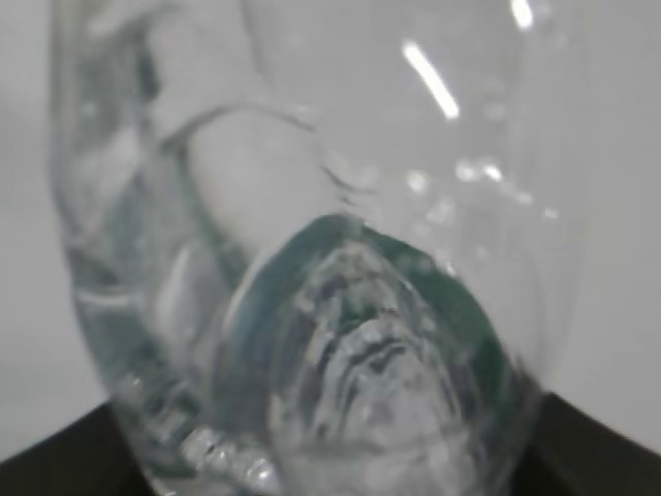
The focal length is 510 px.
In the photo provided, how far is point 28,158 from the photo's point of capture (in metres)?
0.270

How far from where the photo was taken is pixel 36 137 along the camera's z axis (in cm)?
28.0

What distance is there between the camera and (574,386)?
38.4 centimetres

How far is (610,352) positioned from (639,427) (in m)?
0.053

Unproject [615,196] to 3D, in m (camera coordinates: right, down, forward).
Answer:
(0.196, -0.023, 0.355)

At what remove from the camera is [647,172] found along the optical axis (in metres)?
0.346

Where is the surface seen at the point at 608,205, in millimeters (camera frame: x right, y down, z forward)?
(193, -17, 358)

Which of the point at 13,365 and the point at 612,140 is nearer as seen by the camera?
the point at 13,365

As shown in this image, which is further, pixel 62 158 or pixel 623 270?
pixel 623 270

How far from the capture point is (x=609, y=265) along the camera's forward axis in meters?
0.363

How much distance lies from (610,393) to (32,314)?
1.236ft

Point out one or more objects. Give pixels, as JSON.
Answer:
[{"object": "clear bottle", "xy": [341, 311]}]

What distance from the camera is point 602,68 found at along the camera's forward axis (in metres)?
0.361

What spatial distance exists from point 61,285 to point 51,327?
0.92 inches

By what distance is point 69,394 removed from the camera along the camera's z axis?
0.778 ft

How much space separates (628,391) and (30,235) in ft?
1.303

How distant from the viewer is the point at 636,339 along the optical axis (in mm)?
367
